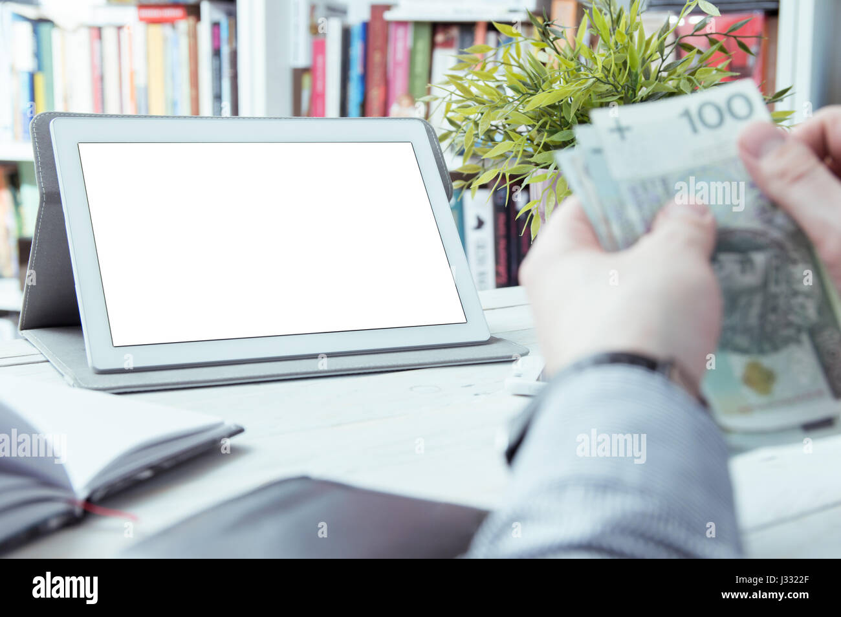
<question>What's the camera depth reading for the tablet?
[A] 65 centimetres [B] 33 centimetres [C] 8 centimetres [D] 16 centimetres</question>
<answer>[A] 65 centimetres</answer>
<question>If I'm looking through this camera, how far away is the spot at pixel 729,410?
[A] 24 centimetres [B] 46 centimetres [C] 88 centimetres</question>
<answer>[B] 46 centimetres</answer>
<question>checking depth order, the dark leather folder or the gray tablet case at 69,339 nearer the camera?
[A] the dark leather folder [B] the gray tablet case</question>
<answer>[A] the dark leather folder</answer>
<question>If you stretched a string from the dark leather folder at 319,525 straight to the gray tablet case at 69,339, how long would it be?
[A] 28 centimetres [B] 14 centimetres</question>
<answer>[A] 28 centimetres</answer>
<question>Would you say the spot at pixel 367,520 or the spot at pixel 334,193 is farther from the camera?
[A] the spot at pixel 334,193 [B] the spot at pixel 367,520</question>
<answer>[A] the spot at pixel 334,193</answer>
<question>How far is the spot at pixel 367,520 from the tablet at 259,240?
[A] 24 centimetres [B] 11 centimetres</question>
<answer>[A] 24 centimetres</answer>
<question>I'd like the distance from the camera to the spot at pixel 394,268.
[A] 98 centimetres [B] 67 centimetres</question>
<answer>[B] 67 centimetres</answer>
